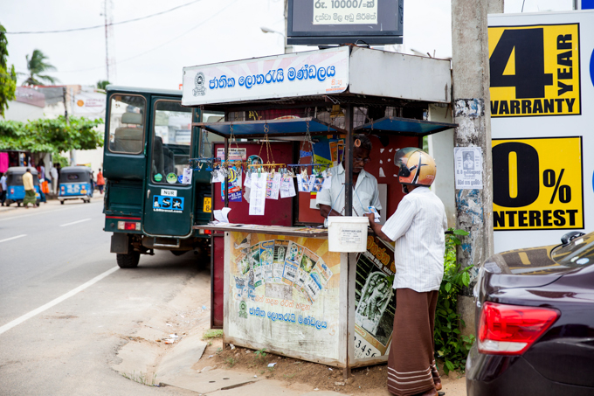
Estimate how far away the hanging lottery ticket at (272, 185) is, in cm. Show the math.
Endpoints: (274, 172), (272, 199)
Physical size ≈ 25.8 cm
Apparent size = √((274 - 272)² + (199 - 172)²) = 27 px
Focal length ≈ 500 px
Distance = focal length · physical size / apparent size = 500 · 25.8 / 27 = 477.8 cm
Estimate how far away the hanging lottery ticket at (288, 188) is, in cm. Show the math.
Endpoints: (288, 176), (288, 197)
Physical size ≈ 19.9 cm
Apparent size = 197 - 176 = 21 px
Distance = focal length · physical size / apparent size = 500 · 19.9 / 21 = 473.8 cm
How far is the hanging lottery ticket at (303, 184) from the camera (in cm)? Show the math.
Endpoints: (301, 174), (303, 191)
Physical size ≈ 16.4 cm
Apparent size = √((303 - 301)² + (191 - 174)²) = 17 px
Distance = focal length · physical size / apparent size = 500 · 16.4 / 17 = 482.4 cm
